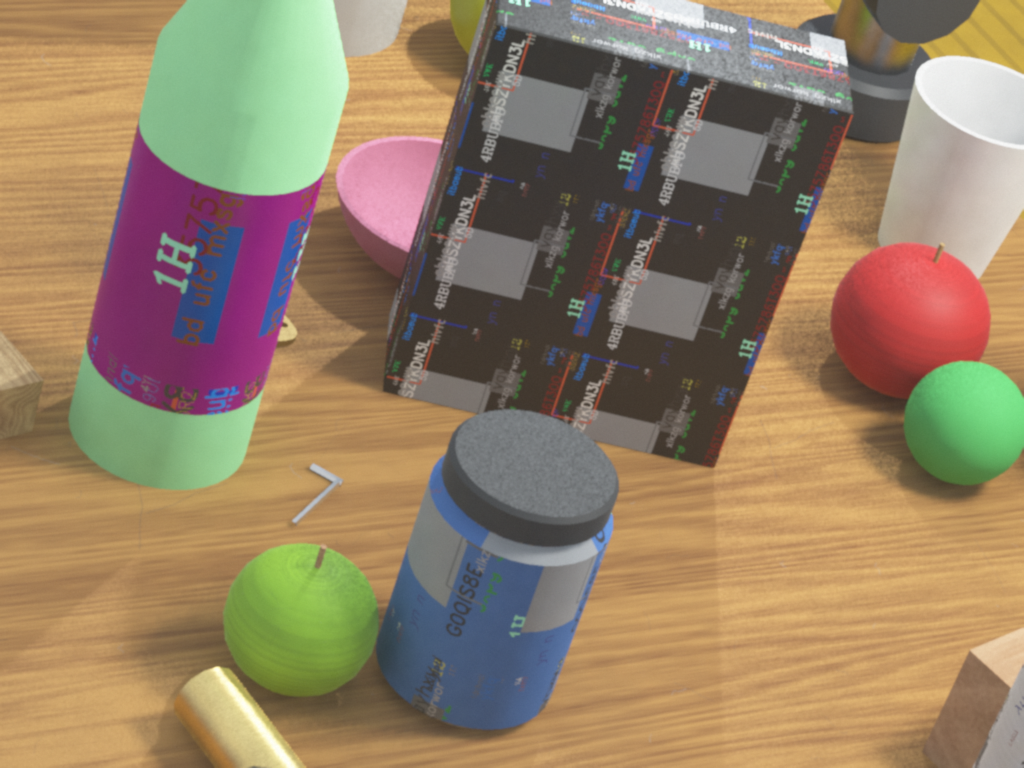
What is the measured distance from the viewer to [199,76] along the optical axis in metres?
1.205

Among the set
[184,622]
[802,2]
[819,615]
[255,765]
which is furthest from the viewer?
[802,2]

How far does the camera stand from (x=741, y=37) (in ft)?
4.401

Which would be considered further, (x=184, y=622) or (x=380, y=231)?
(x=380, y=231)

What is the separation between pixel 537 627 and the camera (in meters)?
1.210

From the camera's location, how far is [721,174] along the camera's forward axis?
52.57 inches

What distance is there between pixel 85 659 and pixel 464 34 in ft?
1.692

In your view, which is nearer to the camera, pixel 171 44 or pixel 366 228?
pixel 171 44

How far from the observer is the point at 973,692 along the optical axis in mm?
1279

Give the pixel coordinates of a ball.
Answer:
(965, 423)

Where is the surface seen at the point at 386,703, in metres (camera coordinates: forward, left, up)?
(1.244, 0.049, -0.125)

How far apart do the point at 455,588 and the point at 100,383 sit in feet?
0.624

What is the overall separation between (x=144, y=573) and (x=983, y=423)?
399 mm

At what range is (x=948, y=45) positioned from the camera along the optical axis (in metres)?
3.314

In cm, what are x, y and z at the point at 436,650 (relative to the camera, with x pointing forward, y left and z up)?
(122.0, 2.9, -10.2)

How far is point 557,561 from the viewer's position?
1192mm

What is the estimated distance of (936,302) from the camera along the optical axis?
1.468 m

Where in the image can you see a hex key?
(322,496)

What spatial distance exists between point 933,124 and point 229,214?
0.457 metres
